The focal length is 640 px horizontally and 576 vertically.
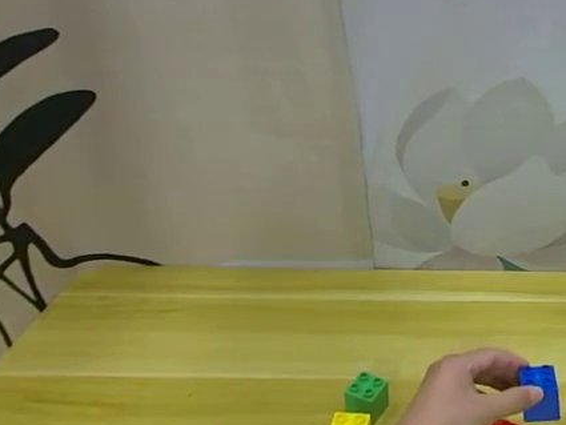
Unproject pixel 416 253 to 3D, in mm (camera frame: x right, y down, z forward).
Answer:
(173, 63, 851)

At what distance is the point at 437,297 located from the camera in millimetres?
803

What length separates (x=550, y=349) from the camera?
692 mm

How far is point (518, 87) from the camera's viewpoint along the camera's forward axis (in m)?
0.67

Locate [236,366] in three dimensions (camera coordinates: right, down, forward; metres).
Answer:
(-0.041, 0.178, 0.767)

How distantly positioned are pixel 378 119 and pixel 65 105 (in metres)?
0.35

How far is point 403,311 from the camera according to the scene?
0.79 metres

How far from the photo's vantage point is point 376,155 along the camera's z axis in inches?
30.04

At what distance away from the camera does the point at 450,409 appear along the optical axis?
50.9 centimetres

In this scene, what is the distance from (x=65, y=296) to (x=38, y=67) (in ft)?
1.03

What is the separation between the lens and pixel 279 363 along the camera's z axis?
0.76 meters

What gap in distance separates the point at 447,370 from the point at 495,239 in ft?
1.05

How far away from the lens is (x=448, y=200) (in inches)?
30.87

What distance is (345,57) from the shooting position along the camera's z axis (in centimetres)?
68.1

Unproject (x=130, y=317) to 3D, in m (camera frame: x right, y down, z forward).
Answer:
(-0.164, 0.128, 0.859)
